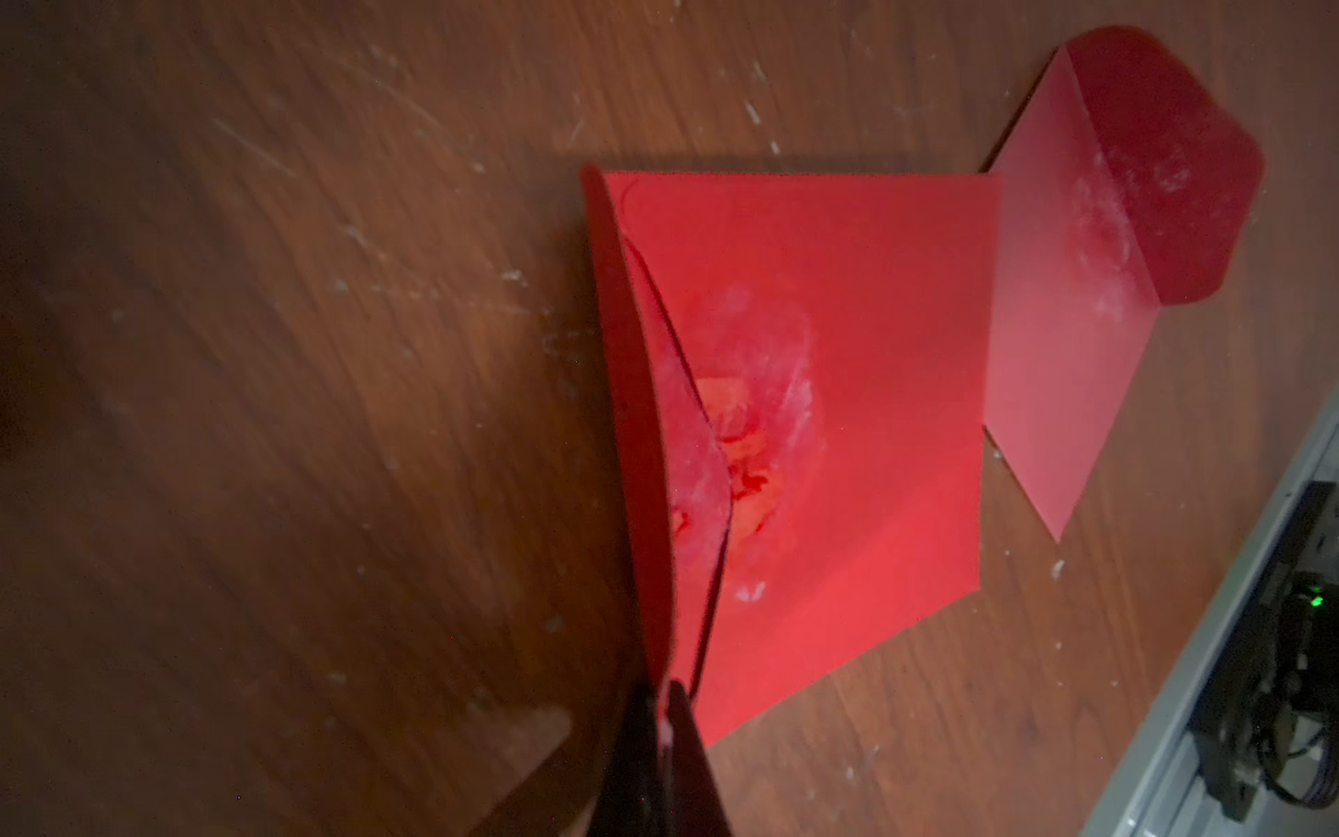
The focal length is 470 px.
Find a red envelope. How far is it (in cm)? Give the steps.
Location: (797, 294)
Edges: (778, 701), (790, 175)
Span in the image = √((790 - 778)² + (701 - 175)²) = 526 px
Real span ≈ 10.9 cm
Depth = focal length × real span / span in the image = 470 × 10.9 / 526 = 9.7 cm
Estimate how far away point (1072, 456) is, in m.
0.172
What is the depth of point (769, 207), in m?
0.095
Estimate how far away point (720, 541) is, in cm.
9.6
